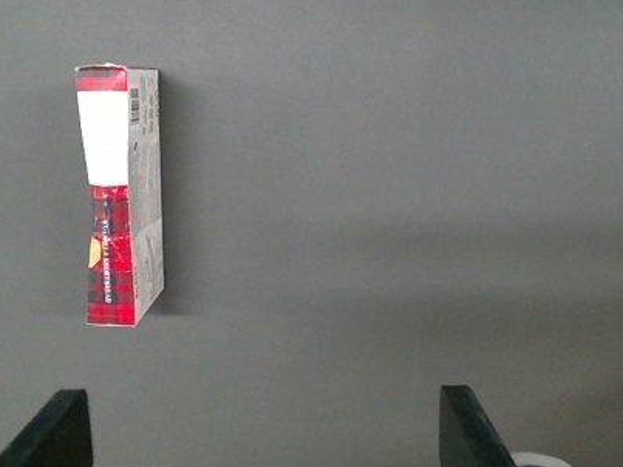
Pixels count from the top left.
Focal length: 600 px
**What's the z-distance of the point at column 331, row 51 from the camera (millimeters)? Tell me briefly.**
Looks like 514 mm.

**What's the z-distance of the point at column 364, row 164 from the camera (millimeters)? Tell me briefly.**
Looks like 540 mm.

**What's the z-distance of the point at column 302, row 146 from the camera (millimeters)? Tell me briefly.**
Looks like 535 mm.

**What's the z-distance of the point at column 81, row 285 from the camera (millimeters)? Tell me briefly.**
Looks like 588 mm.

